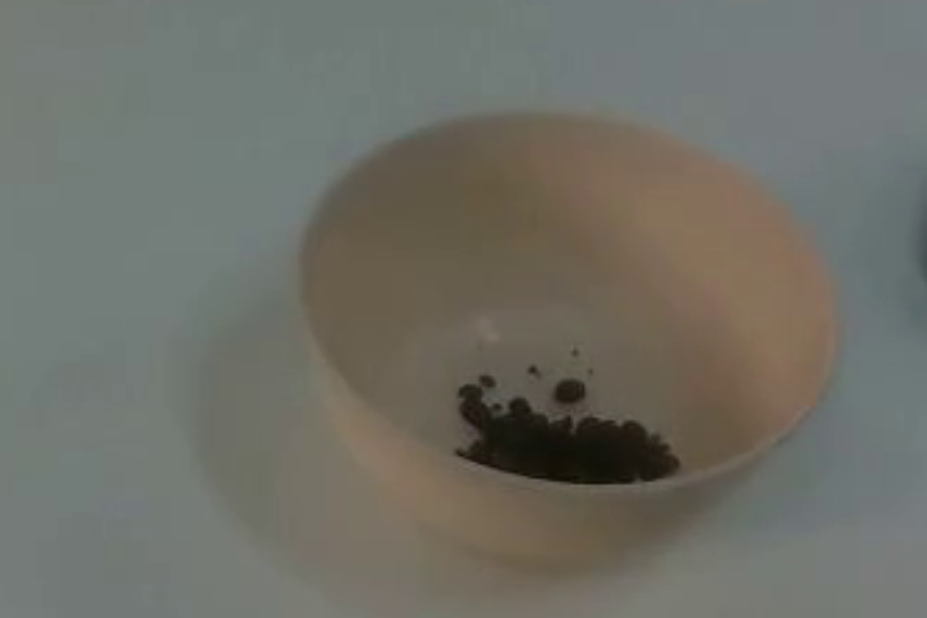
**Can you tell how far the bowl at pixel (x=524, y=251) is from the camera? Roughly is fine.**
53 centimetres.

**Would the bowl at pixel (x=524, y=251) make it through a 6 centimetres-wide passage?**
No.

